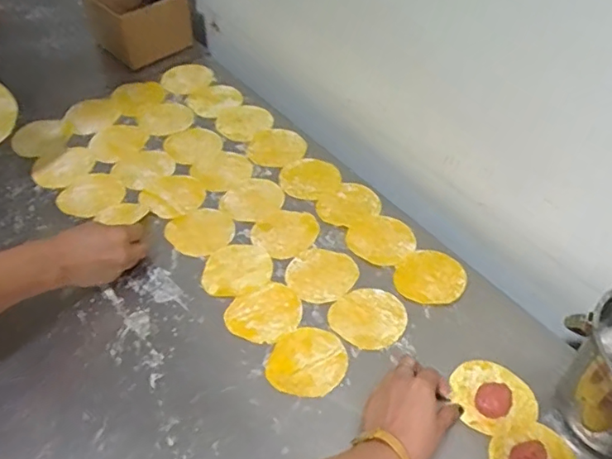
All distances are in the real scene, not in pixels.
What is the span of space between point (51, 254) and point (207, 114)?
1.120 ft

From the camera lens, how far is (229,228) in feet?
2.336

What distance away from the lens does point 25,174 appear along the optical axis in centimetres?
72.5

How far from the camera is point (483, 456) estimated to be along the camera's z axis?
1.787 feet

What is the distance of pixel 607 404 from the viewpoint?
20.71 inches

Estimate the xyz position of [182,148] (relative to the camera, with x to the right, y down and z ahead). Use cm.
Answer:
(-17.4, -11.4, 78.5)

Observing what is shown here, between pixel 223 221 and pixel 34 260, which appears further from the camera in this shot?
pixel 223 221

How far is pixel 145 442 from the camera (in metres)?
0.540

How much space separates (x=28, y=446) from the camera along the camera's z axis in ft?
1.758

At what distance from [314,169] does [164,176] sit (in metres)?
0.204

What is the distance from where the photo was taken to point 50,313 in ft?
2.119

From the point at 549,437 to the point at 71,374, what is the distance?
490mm

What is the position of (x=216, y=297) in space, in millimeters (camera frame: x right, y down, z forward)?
(-104, 79, 649)

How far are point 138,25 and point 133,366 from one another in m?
0.517

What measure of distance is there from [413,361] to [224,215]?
305mm

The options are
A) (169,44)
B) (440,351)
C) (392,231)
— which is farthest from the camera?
(169,44)

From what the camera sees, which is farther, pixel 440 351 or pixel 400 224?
pixel 400 224

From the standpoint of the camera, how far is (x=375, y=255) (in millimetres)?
692

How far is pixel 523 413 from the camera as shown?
569mm

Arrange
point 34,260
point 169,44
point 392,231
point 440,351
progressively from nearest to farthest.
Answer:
point 34,260
point 440,351
point 392,231
point 169,44

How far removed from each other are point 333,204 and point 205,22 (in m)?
0.415

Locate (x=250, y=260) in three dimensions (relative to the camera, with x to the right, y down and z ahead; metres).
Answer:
(-0.068, 0.037, 0.687)

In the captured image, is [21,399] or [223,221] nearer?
[21,399]
